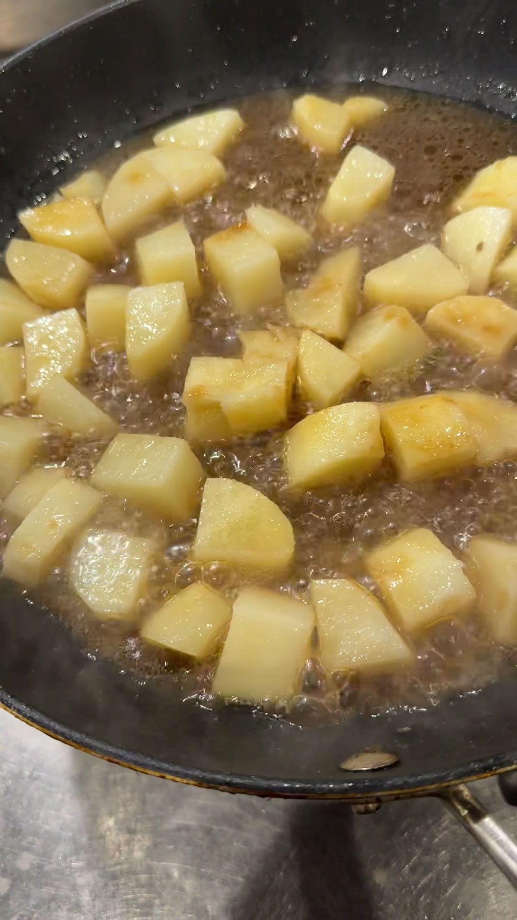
Euclidean the diced potato at (264, 648)–the rivet on pan at (369, 761):
4.3 cm.
the diced potato at (264, 648) est. width:
2.3 cm.
object length the rivet on pan at (369, 761):
1.6 cm.
